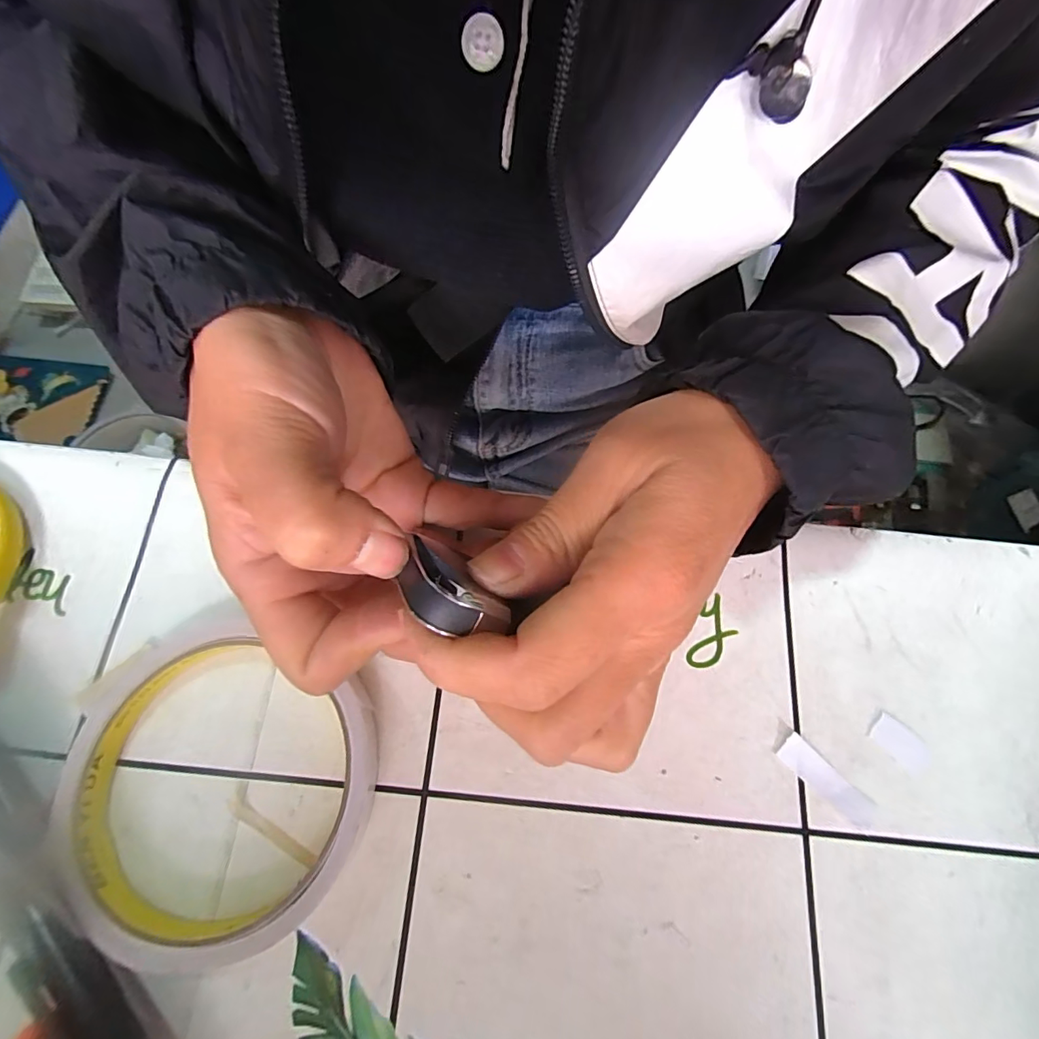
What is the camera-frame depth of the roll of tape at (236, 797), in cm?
14.7
